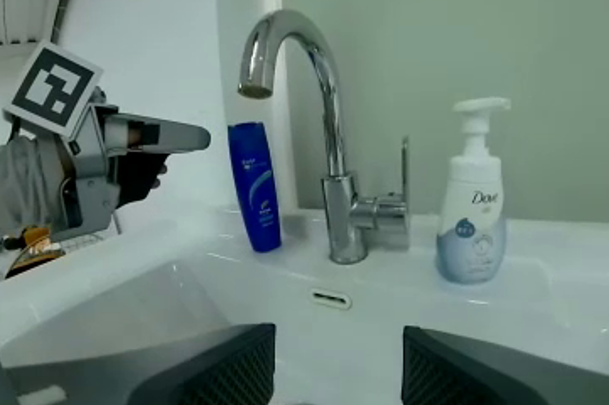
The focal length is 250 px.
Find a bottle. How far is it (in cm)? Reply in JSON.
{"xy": [471, 233], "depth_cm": 20.5}
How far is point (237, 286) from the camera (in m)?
0.337
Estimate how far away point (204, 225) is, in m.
0.494
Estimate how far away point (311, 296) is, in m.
0.282
